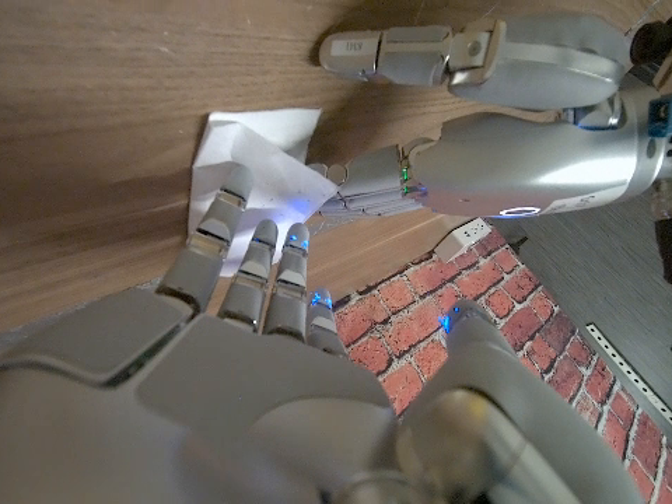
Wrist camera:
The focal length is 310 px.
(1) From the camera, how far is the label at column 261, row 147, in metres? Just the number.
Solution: 0.154
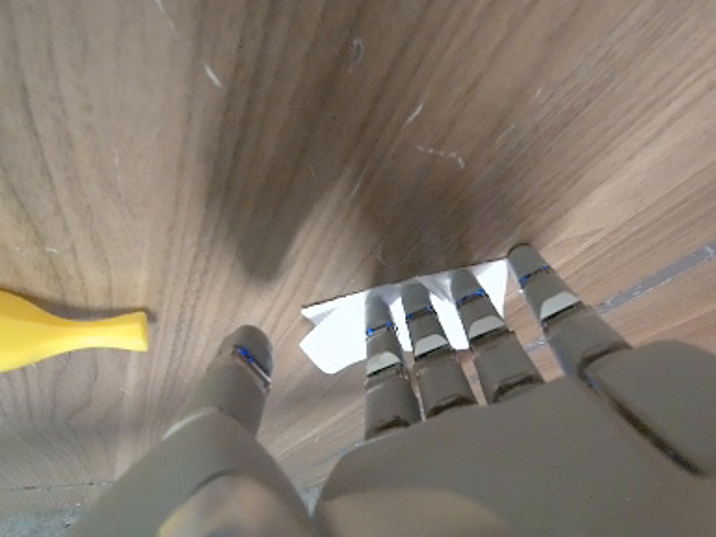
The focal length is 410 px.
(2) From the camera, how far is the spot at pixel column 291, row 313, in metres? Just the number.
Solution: 0.153
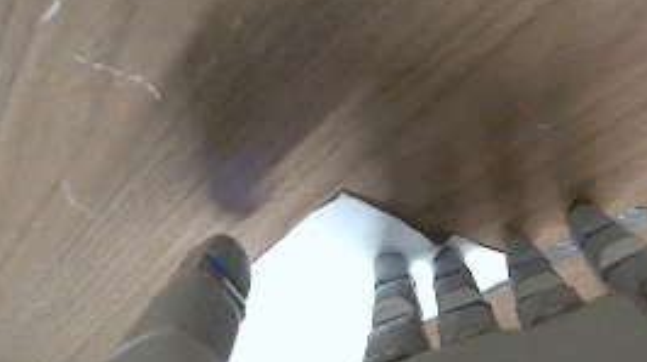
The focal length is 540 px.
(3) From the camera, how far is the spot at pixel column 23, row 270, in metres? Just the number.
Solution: 0.183
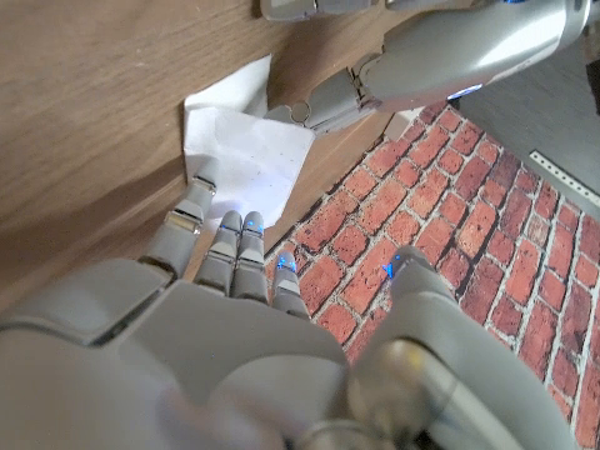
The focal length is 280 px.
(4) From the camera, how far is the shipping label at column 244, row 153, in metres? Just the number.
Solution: 0.168
